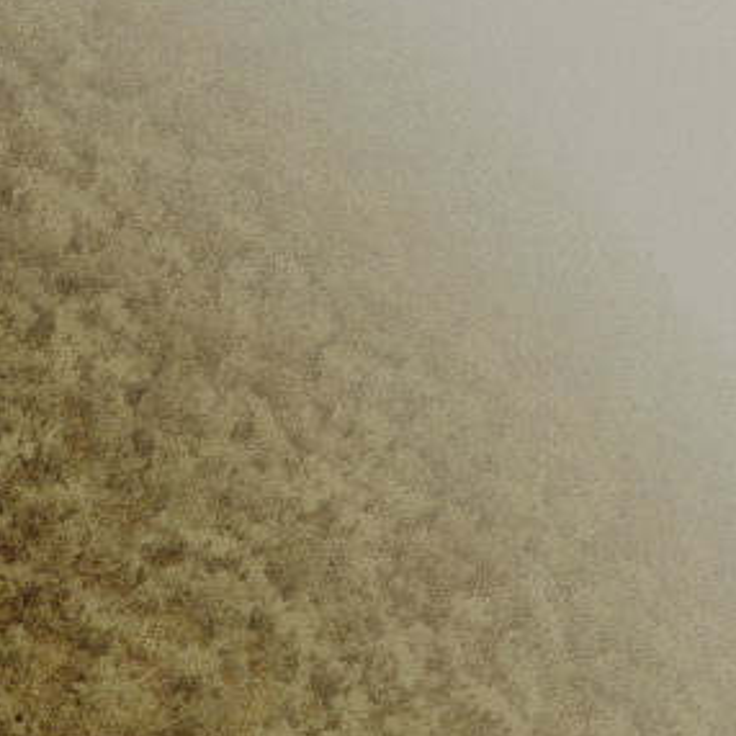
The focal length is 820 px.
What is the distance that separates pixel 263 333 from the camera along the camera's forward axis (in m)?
9.21

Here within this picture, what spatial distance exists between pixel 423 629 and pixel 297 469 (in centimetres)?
219

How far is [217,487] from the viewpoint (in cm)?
692

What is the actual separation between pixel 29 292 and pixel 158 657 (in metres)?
3.60

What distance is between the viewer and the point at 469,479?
10570 mm

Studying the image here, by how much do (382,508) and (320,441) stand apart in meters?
0.97

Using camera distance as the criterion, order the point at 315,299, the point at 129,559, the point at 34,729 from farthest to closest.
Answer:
the point at 315,299 → the point at 129,559 → the point at 34,729

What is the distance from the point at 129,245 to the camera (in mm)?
8316

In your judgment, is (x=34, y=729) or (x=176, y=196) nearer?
(x=34, y=729)

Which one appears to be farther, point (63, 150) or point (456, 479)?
point (456, 479)

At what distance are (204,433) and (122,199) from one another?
3.47m

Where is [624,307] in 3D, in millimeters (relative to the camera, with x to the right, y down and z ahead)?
(7922, -1668, 26589)

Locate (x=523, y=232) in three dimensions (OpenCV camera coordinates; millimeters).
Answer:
(4388, -3616, 24640)

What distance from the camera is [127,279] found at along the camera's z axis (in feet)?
27.2

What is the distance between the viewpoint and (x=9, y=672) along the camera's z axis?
4.34 metres

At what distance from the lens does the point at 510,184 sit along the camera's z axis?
3017 cm

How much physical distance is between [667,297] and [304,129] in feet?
77.0

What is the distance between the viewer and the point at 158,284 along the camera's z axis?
9.10 meters

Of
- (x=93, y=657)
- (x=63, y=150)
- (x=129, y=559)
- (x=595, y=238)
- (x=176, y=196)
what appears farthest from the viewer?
(x=595, y=238)

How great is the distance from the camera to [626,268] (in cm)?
3286

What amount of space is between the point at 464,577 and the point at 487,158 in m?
23.3

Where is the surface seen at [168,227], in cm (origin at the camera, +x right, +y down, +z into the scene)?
(-226, -150, 965)

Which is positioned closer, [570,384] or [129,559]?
[129,559]
